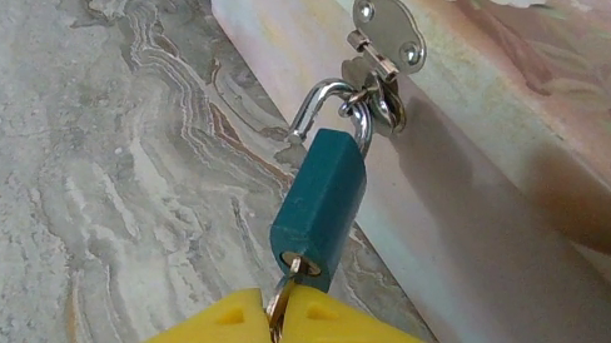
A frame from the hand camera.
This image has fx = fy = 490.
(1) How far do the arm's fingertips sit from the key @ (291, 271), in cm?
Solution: 1.0
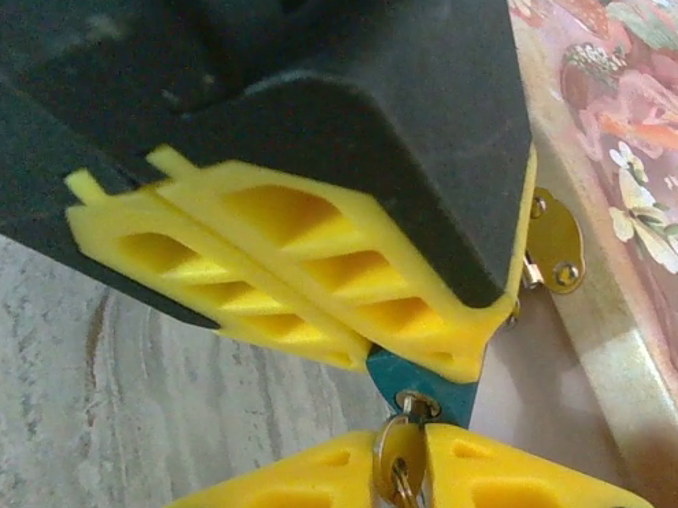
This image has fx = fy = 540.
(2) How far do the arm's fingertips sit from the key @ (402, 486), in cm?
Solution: 1.1
